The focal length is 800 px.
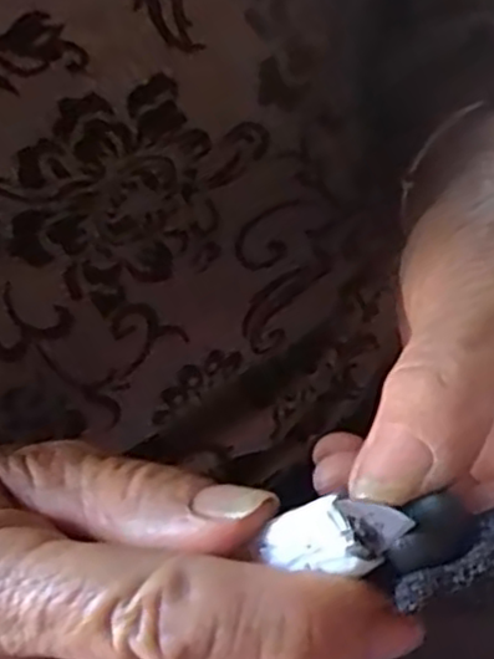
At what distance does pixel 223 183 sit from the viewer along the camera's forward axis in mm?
228

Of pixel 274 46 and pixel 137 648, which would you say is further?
pixel 274 46

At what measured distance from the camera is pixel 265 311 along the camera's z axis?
0.841 ft

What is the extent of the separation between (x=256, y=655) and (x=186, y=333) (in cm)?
13.2

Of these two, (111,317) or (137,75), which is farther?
(111,317)

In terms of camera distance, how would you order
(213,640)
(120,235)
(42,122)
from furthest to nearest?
(120,235), (42,122), (213,640)

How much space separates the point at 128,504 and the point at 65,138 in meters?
0.093

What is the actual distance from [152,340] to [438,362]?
117 millimetres

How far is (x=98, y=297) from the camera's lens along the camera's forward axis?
0.749 feet

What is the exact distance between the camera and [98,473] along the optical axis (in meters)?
0.164

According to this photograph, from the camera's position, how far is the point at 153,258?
232mm

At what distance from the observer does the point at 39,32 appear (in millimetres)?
184

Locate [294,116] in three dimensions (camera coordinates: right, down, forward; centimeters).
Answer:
(1.4, -5.6, 22.7)

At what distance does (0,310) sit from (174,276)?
0.049m

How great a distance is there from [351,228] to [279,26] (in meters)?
0.066

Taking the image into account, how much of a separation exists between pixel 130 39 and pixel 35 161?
0.115 feet

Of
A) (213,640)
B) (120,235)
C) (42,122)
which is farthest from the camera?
(120,235)

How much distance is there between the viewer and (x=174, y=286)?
0.783ft

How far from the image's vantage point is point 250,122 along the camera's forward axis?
222 millimetres

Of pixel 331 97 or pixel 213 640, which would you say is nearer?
pixel 213 640

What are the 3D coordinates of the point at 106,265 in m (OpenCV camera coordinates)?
(-0.037, -0.016, 0.227)

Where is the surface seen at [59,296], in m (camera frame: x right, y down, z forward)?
(-0.048, -0.007, 0.220)

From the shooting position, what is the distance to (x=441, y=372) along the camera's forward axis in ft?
0.466
